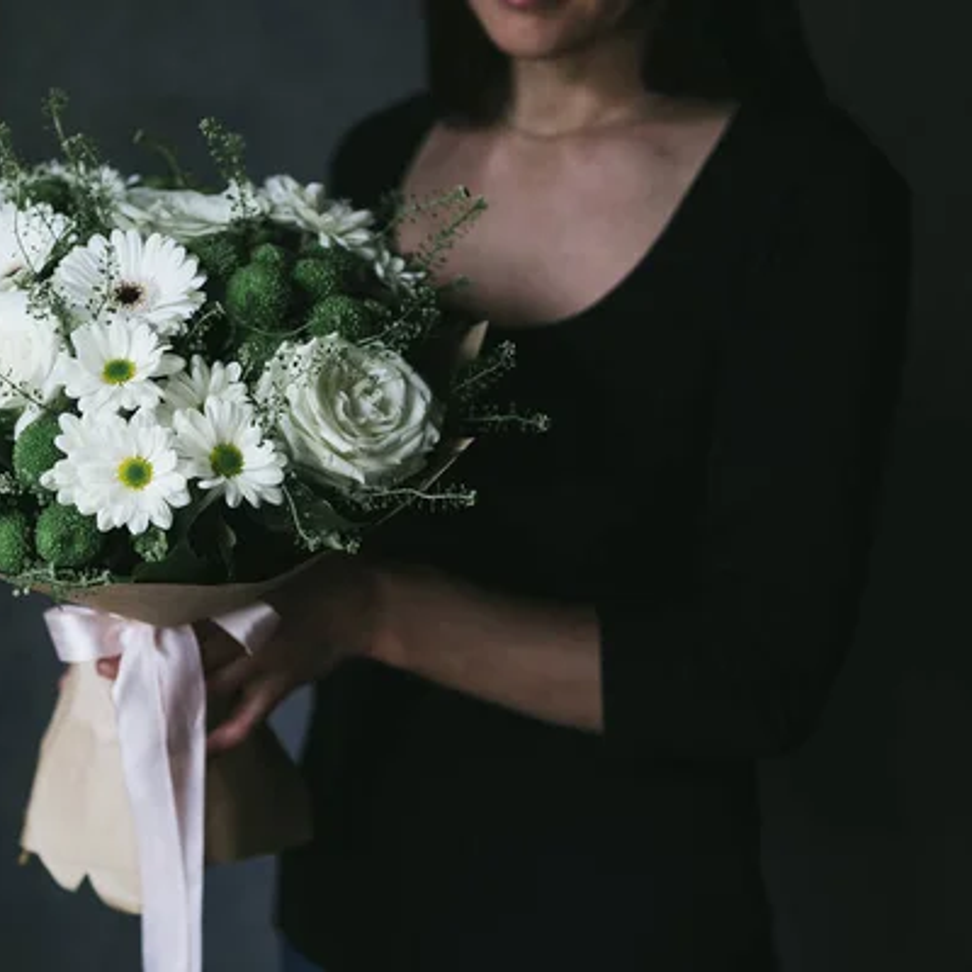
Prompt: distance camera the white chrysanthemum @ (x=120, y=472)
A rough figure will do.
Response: 864 millimetres.

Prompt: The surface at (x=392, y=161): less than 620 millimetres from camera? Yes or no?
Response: No.

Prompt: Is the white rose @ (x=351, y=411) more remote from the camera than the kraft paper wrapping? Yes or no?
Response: No.

